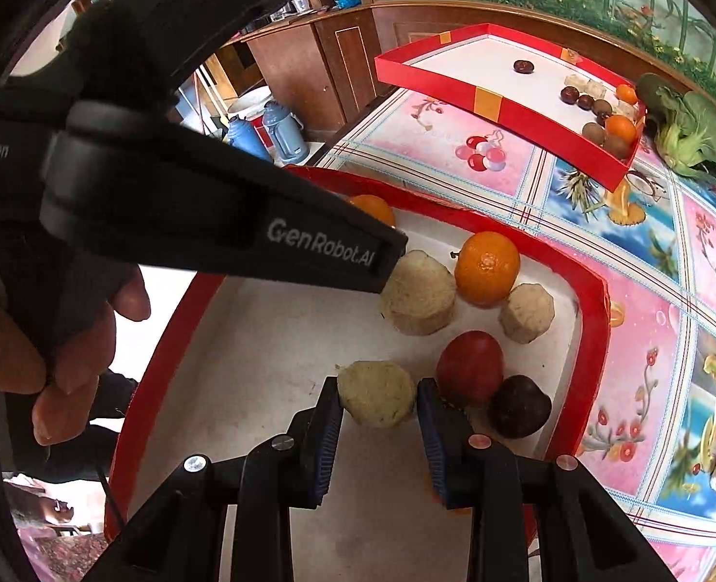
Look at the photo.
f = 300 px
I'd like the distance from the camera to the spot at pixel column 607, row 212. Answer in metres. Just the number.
0.156
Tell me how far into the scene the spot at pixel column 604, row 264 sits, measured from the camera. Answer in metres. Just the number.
0.142
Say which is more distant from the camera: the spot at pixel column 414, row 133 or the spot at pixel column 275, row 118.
spot at pixel column 275, row 118
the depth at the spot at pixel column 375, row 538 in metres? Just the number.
0.106
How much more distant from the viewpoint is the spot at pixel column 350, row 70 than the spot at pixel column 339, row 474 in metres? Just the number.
0.943
